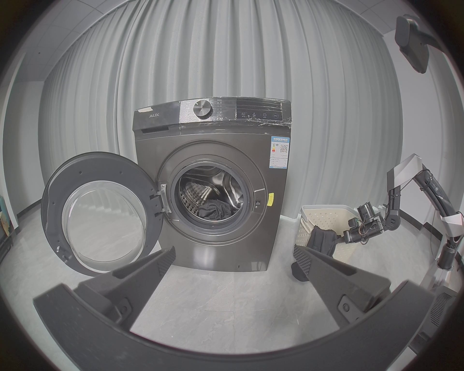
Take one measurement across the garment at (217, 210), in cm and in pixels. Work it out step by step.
Physical size ~ 17.4 cm
Endpoints: (197, 210), (230, 210)
Apparent size = 230 - 197 = 33 px
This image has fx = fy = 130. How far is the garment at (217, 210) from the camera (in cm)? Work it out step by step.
Depth = focal length * physical size / apparent size = 130 * 17.4 / 33 = 68.5 cm
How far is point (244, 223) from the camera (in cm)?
51.4
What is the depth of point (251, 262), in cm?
59.4
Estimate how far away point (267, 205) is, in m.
0.479
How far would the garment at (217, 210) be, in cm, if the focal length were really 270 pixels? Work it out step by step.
Depth = focal length * physical size / apparent size = 270 * 17.4 / 33 = 142.4 cm
